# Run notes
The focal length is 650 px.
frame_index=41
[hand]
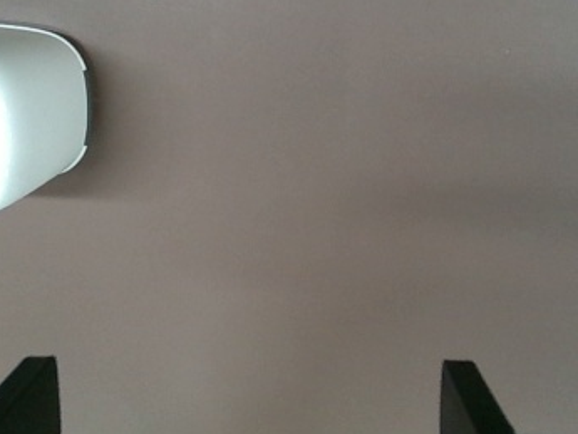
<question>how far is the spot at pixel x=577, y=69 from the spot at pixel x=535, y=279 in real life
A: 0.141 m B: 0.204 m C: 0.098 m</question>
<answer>B: 0.204 m</answer>
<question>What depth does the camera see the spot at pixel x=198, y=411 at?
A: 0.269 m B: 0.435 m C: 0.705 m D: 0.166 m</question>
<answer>C: 0.705 m</answer>
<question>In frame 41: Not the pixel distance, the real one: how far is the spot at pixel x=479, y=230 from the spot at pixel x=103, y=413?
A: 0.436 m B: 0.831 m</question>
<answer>A: 0.436 m</answer>
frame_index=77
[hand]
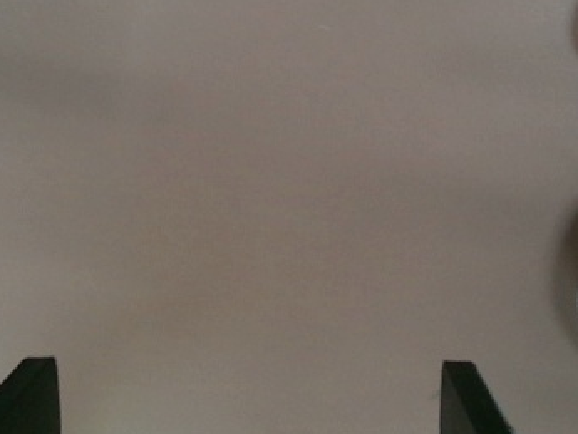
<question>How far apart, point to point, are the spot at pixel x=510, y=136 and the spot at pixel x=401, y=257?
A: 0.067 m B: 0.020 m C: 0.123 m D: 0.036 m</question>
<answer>C: 0.123 m</answer>
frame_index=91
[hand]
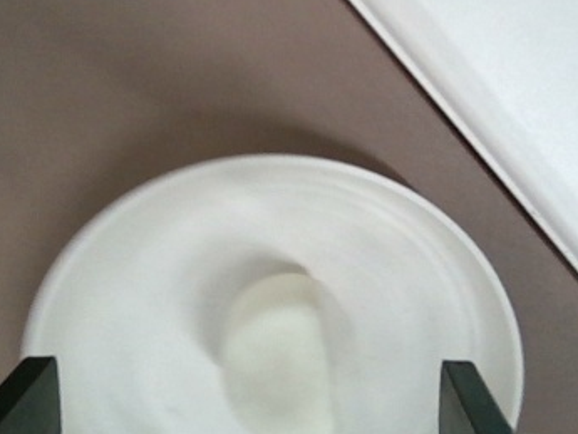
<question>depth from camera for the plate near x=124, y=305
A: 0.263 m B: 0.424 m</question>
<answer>A: 0.263 m</answer>
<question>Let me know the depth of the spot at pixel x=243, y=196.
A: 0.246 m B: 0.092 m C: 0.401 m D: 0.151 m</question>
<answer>A: 0.246 m</answer>
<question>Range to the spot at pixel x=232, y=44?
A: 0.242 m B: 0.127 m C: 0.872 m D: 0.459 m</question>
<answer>A: 0.242 m</answer>
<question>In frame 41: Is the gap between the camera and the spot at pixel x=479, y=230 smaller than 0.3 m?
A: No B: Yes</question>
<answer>A: No</answer>
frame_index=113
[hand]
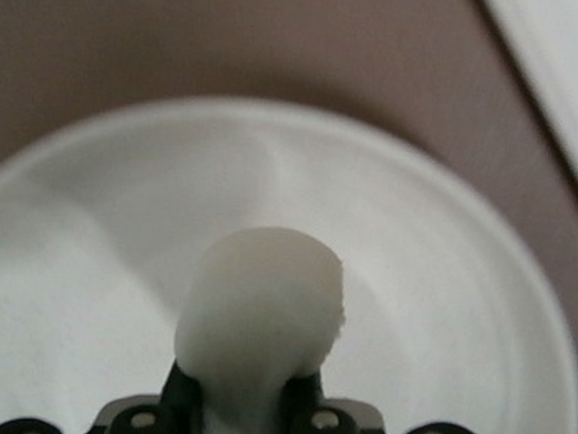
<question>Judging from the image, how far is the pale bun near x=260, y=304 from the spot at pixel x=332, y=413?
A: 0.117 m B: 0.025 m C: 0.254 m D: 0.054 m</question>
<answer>B: 0.025 m</answer>
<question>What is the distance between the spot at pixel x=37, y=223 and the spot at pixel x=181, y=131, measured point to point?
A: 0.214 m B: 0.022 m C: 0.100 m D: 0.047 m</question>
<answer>D: 0.047 m</answer>
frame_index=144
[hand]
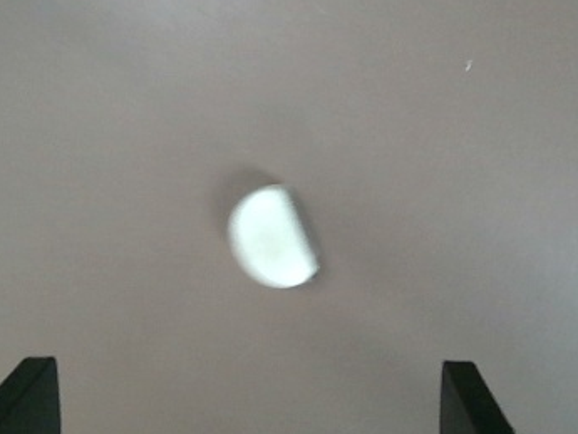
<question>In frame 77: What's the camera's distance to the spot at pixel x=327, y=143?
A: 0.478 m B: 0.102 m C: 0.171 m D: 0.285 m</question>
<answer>A: 0.478 m</answer>
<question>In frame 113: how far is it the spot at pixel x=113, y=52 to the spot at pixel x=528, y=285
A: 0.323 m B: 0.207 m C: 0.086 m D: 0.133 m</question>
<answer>D: 0.133 m</answer>
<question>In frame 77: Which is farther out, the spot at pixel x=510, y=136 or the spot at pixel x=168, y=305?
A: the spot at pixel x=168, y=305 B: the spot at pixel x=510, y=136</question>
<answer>A: the spot at pixel x=168, y=305</answer>
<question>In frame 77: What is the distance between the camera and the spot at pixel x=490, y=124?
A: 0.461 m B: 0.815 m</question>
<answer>A: 0.461 m</answer>
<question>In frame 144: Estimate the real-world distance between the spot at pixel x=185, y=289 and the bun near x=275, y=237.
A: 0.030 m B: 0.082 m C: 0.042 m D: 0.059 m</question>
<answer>B: 0.082 m</answer>
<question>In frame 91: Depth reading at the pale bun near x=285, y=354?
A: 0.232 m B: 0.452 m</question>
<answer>A: 0.232 m</answer>
